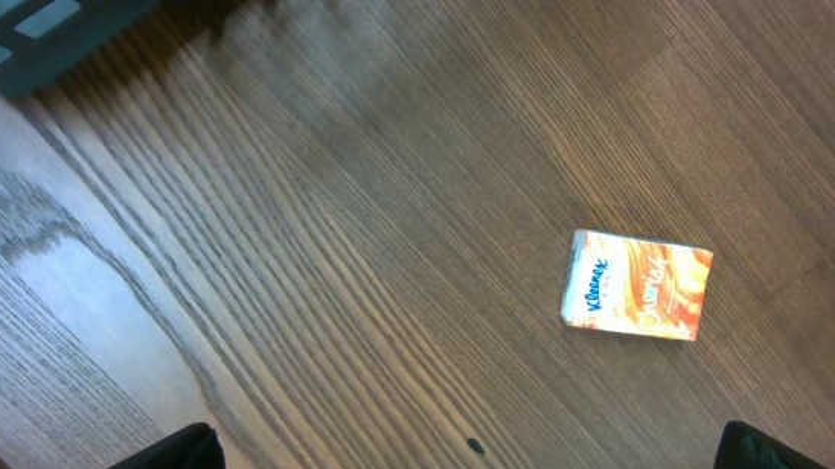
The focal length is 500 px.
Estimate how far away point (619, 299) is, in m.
0.264
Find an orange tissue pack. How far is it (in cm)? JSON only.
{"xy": [637, 280], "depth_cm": 26.3}
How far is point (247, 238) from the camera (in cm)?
27.4
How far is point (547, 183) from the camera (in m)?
0.286
